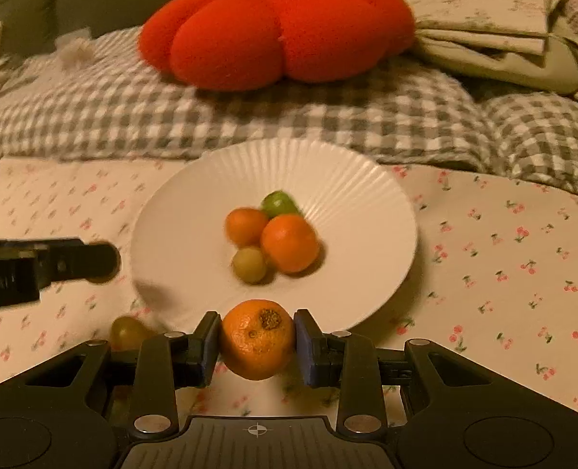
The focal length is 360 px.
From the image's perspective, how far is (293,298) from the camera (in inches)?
9.59

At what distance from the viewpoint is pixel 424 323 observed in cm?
23.5

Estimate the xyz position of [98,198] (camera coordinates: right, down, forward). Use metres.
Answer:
(-0.212, -0.041, 0.359)

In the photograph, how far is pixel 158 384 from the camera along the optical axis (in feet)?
0.227

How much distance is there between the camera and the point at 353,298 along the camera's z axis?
0.720 feet

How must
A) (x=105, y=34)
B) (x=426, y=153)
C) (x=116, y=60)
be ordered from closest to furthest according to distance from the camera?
1. (x=426, y=153)
2. (x=116, y=60)
3. (x=105, y=34)

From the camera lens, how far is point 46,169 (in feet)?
1.372

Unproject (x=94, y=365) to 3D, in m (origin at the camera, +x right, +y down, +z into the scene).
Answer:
(-0.045, 0.031, 0.071)

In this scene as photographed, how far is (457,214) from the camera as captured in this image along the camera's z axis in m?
0.302

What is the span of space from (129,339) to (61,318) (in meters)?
0.088

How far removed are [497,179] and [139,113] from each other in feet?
1.335

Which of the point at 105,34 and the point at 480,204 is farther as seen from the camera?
the point at 105,34

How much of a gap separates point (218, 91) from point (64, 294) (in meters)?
0.280

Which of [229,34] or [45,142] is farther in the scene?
[45,142]

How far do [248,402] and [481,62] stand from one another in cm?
49.2

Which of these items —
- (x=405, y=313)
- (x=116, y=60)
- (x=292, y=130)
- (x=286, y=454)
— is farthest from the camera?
(x=116, y=60)

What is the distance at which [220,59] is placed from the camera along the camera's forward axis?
12.93 inches

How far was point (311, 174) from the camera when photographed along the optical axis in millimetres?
316

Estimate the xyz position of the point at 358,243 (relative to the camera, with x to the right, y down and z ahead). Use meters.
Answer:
(0.052, 0.007, 0.266)

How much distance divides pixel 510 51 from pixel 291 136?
335 mm

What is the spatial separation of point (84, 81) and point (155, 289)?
416 millimetres

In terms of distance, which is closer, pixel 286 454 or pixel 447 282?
pixel 286 454

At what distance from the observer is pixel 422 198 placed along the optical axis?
12.28 inches
